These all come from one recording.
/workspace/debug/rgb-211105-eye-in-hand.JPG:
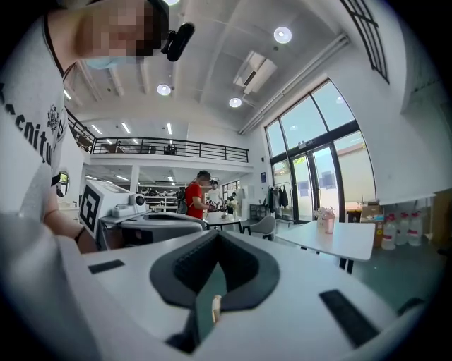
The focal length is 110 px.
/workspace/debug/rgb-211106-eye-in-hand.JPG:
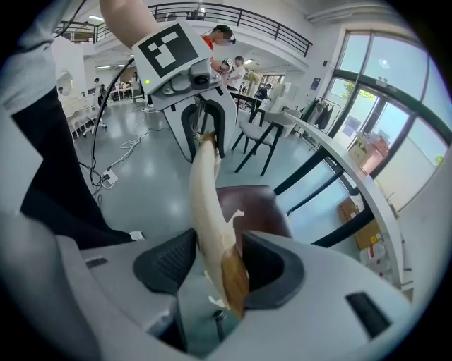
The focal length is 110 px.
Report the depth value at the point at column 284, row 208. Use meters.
1.03
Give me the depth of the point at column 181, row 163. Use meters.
1.13
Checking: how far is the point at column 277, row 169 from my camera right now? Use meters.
1.43
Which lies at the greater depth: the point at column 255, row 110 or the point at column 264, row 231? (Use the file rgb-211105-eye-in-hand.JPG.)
point at column 255, row 110
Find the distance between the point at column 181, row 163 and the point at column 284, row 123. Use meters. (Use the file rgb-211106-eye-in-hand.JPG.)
1.19
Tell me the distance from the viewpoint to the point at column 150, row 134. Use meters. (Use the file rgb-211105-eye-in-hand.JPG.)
5.12
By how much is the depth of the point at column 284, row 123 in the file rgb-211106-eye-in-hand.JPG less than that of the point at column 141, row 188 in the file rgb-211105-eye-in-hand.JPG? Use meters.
3.10
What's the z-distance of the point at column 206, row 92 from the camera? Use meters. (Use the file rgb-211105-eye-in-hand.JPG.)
3.91
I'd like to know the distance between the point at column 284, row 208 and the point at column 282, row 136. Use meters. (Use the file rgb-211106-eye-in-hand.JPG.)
0.74
